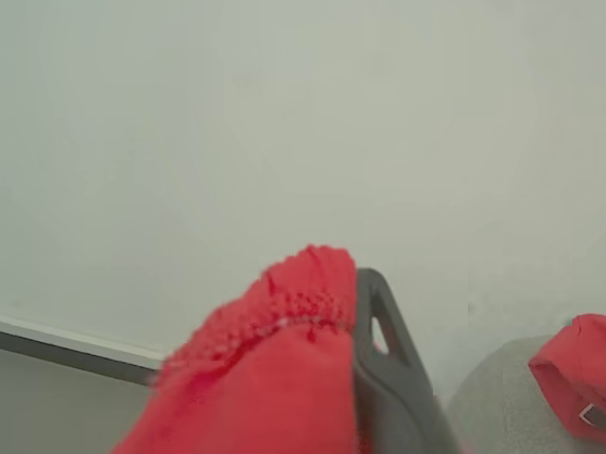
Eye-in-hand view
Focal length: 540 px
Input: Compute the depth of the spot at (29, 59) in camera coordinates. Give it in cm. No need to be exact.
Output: Somewhere near 67 cm.
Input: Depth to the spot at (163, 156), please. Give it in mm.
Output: The spot at (163, 156) sits about 659 mm away.
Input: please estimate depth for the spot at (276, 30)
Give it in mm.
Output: It's 565 mm away.
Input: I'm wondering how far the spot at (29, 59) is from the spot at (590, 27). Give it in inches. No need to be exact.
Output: Approximately 24 in.
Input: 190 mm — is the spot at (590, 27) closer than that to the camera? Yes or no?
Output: No.
